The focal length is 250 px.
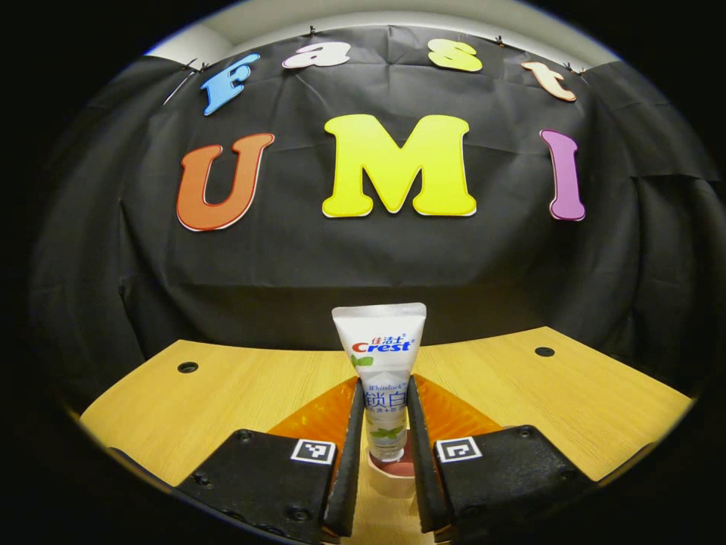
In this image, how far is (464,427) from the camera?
7.3 cm

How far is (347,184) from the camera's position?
0.501m

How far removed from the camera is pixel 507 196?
489 millimetres

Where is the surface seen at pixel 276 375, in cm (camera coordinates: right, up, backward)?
(-18.0, -23.2, -42.7)

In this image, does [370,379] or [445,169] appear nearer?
[370,379]

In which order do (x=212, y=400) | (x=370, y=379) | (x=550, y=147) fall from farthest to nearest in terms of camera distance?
(x=550, y=147)
(x=212, y=400)
(x=370, y=379)

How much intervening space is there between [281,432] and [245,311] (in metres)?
0.520

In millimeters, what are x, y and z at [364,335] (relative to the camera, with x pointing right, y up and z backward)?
(0, -35, -115)

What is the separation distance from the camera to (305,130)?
487 millimetres

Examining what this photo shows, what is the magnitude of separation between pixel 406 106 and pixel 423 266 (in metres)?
0.470

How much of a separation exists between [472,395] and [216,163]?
0.823m

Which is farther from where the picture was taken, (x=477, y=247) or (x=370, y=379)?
(x=477, y=247)

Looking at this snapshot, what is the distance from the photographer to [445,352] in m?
0.511

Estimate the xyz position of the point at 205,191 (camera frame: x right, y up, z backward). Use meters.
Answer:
(-0.414, 0.237, -0.495)

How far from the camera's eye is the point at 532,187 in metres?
0.476

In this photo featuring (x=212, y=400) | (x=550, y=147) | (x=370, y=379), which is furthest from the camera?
(x=550, y=147)

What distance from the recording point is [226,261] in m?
0.511

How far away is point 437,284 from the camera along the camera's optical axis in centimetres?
52.8

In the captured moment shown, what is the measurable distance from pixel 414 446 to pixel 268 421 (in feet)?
1.086

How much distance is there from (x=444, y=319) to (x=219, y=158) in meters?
0.751

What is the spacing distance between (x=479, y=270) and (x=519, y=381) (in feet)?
0.996

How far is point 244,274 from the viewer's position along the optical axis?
51.6cm

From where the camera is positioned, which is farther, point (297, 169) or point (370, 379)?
point (297, 169)
